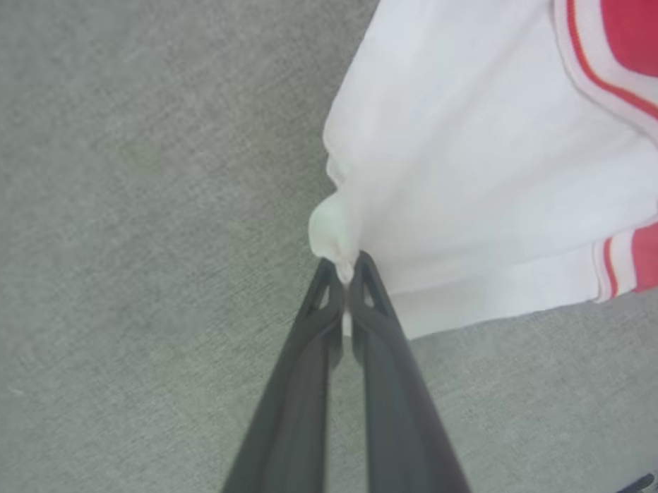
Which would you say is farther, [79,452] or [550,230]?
[79,452]

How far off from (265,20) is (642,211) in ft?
0.508

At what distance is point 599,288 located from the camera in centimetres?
12.8

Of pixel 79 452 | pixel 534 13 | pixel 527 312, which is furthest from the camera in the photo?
pixel 79 452

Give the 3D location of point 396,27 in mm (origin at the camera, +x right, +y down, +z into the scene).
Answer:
(24, -78, 117)

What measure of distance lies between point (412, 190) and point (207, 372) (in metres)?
0.110

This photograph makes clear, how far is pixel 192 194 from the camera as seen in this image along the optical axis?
5.28 inches

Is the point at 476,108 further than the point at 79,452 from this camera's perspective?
No

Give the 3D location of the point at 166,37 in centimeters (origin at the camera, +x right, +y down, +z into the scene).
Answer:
(-5.9, -7.6, 12.7)

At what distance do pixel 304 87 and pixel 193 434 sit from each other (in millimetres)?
150

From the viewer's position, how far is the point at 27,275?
0.484 ft

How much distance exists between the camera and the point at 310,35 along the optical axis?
0.395 feet

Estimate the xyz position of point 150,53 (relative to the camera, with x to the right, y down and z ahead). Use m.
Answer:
(-0.065, -0.071, 0.128)

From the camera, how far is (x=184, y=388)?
0.150 meters

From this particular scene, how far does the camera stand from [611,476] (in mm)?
155

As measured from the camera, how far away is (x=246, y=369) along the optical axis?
14.6cm

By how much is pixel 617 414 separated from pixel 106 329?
8.99 inches

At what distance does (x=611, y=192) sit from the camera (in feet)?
0.376

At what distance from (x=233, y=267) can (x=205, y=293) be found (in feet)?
0.052

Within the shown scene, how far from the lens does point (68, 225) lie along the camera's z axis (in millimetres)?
142

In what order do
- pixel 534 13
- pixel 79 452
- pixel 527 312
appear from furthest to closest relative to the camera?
pixel 79 452 > pixel 527 312 > pixel 534 13

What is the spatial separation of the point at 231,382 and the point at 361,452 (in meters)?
0.064

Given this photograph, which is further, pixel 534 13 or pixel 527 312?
pixel 527 312
